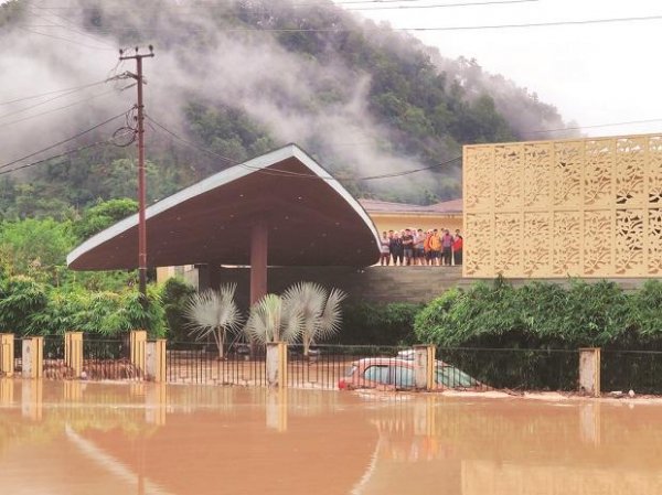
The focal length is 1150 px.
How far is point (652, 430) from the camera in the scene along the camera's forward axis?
49.4ft

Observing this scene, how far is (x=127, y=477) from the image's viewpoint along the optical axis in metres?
10.7

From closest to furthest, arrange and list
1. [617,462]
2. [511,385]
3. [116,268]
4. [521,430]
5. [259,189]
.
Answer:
[617,462] < [521,430] < [511,385] < [259,189] < [116,268]

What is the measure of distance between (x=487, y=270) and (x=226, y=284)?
58.6 ft

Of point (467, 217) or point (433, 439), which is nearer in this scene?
point (433, 439)

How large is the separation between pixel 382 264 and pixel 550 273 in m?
17.8

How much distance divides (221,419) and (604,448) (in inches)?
220

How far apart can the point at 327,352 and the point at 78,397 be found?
507 inches

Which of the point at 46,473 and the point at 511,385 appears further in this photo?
the point at 511,385

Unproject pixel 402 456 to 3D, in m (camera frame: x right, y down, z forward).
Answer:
(0.76, 2.24, 12.34)

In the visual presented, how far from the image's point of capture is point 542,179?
21.6 m

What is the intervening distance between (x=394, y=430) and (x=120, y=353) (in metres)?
13.8

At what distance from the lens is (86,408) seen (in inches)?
725

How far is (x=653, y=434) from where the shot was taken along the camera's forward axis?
14555mm

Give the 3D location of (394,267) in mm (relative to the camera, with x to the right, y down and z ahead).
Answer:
(2045, 640, 37156)

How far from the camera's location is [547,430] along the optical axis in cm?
1492

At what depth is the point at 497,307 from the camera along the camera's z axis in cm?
2097

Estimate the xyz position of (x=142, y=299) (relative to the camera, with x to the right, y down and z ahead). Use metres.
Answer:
(-4.65, 1.28, 28.48)

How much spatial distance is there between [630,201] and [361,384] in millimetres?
5955

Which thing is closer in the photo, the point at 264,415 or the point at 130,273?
the point at 264,415

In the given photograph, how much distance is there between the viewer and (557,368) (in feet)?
67.1

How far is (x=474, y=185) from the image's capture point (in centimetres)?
2220

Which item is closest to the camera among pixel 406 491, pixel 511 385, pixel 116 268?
pixel 406 491
